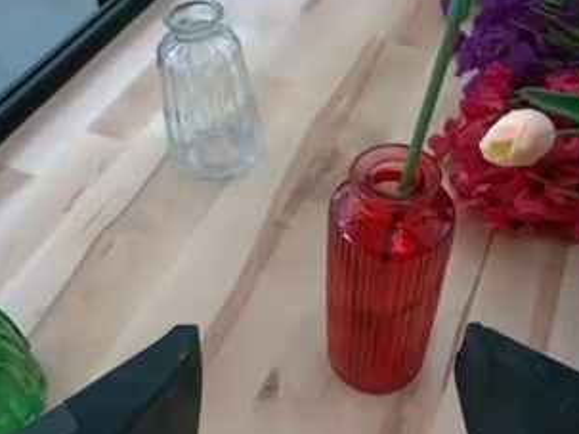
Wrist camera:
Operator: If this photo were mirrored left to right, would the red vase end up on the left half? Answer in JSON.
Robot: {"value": "yes"}
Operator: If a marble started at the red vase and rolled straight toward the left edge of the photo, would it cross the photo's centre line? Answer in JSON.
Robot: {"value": "yes"}
